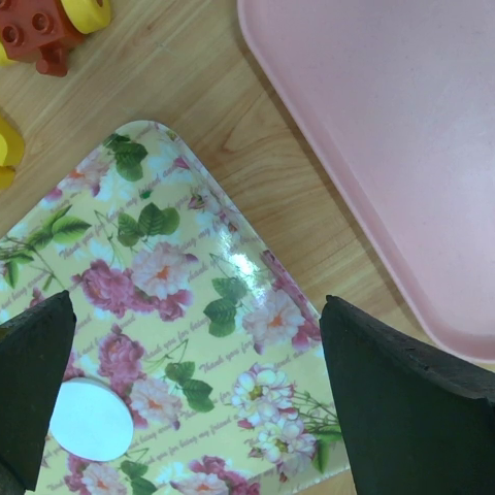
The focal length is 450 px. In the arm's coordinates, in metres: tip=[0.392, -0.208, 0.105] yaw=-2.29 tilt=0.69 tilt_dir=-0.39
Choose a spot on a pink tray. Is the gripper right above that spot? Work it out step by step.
Pink tray: at (439, 92)
Going straight down, the gripper lands at: (239, 246)
Gap right in the image: about 0.086 m
Gap up in the image: about 0.075 m
Image right, in the arm's axes = (cos(yaw), sin(yaw)) = (cos(-2.29), sin(-2.29)) = (-0.659, -0.752)
Image up, in the arm's axes = (-sin(yaw), cos(yaw)) = (0.752, -0.659)
Move = gap right * image right + gap up * image up = 0.086 * (-0.659, -0.752) + 0.075 * (0.752, -0.659) = (0.000, -0.114) m
New position = tip + move = (0.392, -0.208) + (0.000, -0.114) = (0.392, -0.322) m
Distance to move = sqrt(0.000^2 + (-0.114)^2) = 0.114 m
Lined up (within 0.02 m)? 0.114 >= 0.02, so no
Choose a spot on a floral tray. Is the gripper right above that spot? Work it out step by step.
Floral tray: at (197, 337)
Going straight down, the gripper lands at: (239, 246)
Gap right in the image: about -0.022 m
Gap up in the image: about -0.054 m
Image right, in the arm's axes = (cos(yaw), sin(yaw)) = (cos(-2.29), sin(-2.29)) = (-0.659, -0.752)
Image up, in the arm's axes = (-sin(yaw), cos(yaw)) = (0.752, -0.659)
Move = gap right * image right + gap up * image up = -0.022 * (-0.659, -0.752) + (-0.054) * (0.752, -0.659) = (-0.026, 0.052) m
New position = tip + move = (0.392, -0.208) + (-0.026, 0.052) = (0.366, -0.156) m
Distance to move = sqrt((-0.026)^2 + 0.052^2) = 0.058 m
Lined up (within 0.02 m)? 0.058 >= 0.02, so no
